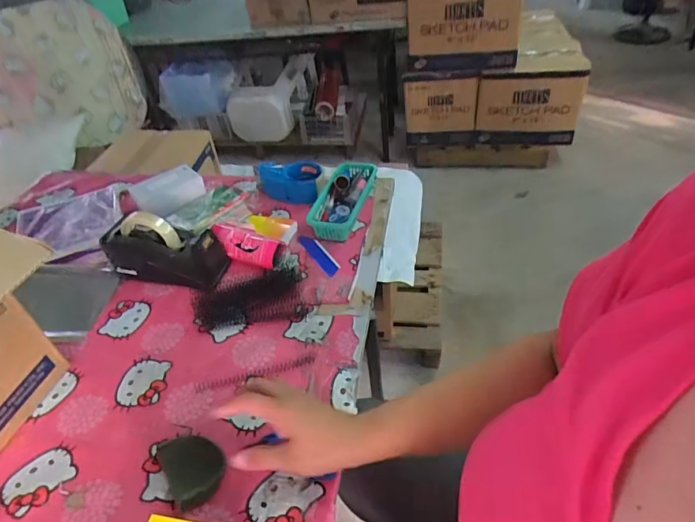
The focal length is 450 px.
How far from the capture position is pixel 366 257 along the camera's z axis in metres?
0.827

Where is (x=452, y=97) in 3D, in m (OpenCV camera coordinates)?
(0.479, -0.749, 2.066)

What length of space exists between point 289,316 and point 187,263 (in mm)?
198

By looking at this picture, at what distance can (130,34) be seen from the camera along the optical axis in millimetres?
2212

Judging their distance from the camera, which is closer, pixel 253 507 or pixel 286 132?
pixel 253 507

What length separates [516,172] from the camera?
7.239ft

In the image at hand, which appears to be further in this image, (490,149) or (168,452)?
(490,149)

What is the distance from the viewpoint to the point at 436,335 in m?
1.472

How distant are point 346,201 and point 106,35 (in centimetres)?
167.5

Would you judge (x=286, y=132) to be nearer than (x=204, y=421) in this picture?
No

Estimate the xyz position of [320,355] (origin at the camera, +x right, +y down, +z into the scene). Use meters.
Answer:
(-0.040, 0.140, 0.672)

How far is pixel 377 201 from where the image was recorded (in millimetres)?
958

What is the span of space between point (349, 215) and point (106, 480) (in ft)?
1.909

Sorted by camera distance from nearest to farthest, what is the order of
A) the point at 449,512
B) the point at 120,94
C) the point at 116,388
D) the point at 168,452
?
the point at 449,512
the point at 168,452
the point at 116,388
the point at 120,94

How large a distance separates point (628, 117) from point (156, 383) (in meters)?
2.699

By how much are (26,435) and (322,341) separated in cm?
42.1

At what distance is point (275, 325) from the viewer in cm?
72.4

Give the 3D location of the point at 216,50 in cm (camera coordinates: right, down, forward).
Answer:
(-66.2, -106.5, 228.6)

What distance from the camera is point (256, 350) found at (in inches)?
27.06

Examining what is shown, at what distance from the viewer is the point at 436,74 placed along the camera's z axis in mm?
2044

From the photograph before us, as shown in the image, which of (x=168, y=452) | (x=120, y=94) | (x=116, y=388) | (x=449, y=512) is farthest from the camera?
(x=120, y=94)

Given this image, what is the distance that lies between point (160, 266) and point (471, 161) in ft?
5.594

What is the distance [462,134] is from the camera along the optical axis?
6.945 ft
